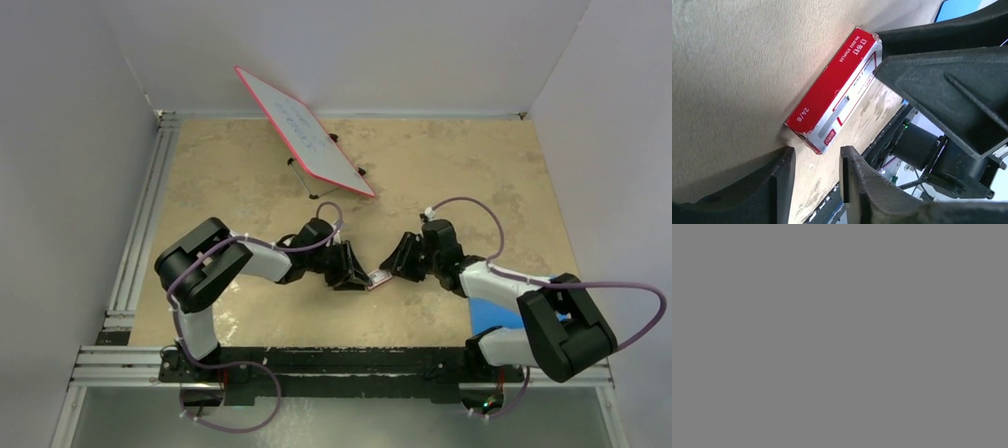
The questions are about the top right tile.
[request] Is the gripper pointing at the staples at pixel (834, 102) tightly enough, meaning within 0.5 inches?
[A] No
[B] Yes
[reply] A
